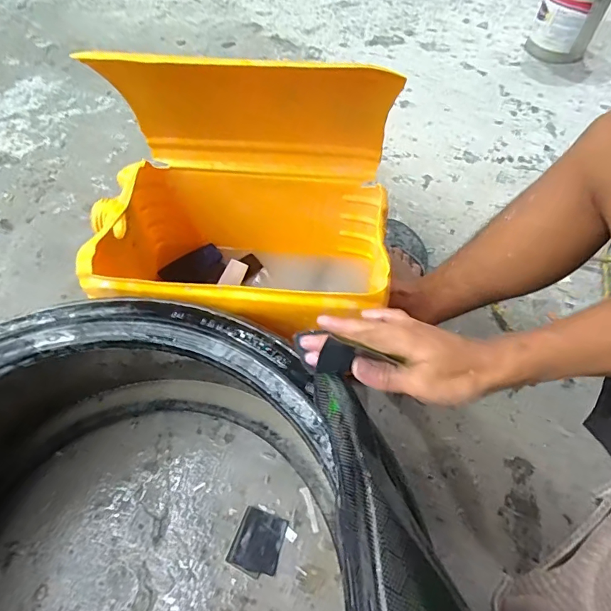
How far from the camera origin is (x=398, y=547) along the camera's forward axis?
0.980 feet

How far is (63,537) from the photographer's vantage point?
1.907ft

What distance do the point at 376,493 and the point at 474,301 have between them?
341 mm

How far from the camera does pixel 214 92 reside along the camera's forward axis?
0.487 m

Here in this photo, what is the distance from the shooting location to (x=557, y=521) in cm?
59.5

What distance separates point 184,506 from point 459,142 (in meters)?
0.963

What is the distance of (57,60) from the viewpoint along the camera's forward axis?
1231 mm

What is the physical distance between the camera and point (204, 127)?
22.90 inches

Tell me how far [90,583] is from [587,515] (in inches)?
26.20

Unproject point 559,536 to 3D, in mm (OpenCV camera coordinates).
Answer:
(342, 310, 584)

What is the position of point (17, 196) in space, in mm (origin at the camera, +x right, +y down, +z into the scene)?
(-621, -236, 936)

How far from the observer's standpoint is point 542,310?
31.06 inches

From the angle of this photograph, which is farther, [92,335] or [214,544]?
[214,544]

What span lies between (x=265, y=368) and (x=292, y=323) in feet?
0.334

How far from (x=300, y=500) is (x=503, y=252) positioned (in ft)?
1.400

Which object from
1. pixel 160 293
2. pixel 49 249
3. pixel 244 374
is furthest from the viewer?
pixel 49 249

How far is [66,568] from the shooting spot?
0.562 metres

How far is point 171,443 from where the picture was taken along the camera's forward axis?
2.159 ft

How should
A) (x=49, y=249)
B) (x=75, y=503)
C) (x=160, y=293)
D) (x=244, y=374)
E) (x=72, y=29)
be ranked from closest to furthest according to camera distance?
1. (x=244, y=374)
2. (x=160, y=293)
3. (x=75, y=503)
4. (x=49, y=249)
5. (x=72, y=29)

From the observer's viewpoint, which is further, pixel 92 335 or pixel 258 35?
pixel 258 35

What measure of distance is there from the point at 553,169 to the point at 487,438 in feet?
1.327

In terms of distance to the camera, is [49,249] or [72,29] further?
[72,29]

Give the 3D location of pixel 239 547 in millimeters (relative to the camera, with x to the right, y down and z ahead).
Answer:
(-86, 319, 571)
